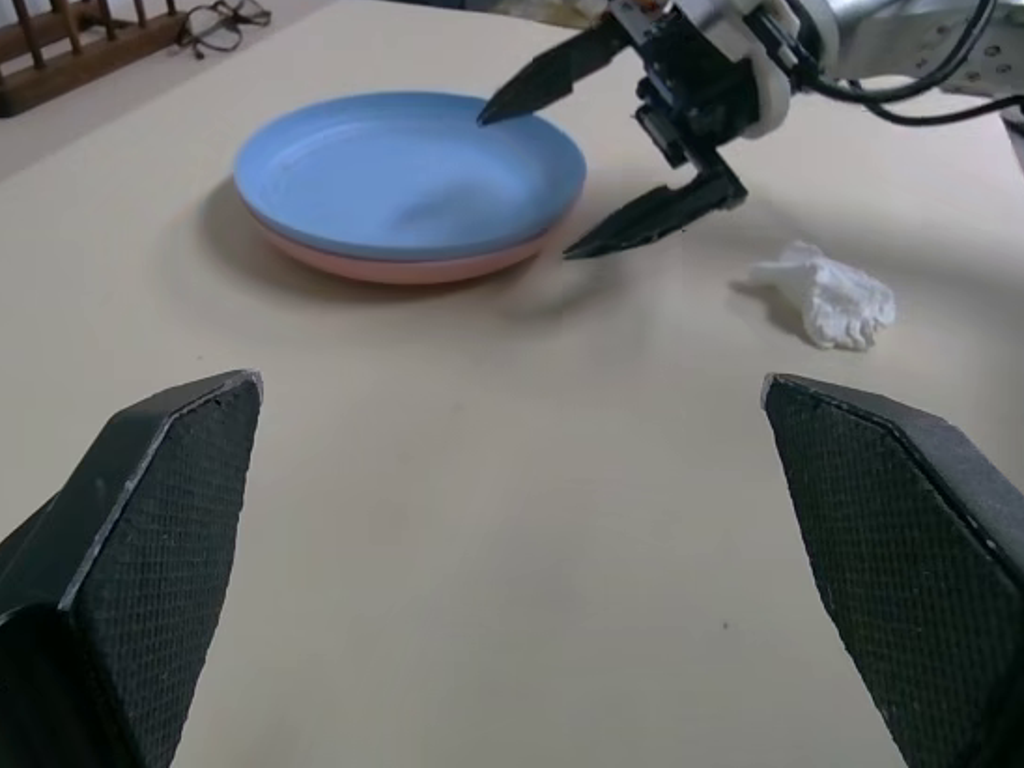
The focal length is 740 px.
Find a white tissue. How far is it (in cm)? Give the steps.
Position in the image: (843, 305)
Edge pixels: (785, 250), (874, 338)
Apparent span = √((874 − 785)² + (338 − 250)²) = 125 px
Physical span ≈ 6.1 cm
Distance = focal length × physical span / apparent span = 740 × 6.1 / 125 = 36.1 cm
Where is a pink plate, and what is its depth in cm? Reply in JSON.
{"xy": [469, 268], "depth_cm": 35.0}
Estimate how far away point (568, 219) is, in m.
0.407
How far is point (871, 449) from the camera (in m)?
0.078
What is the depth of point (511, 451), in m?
0.276
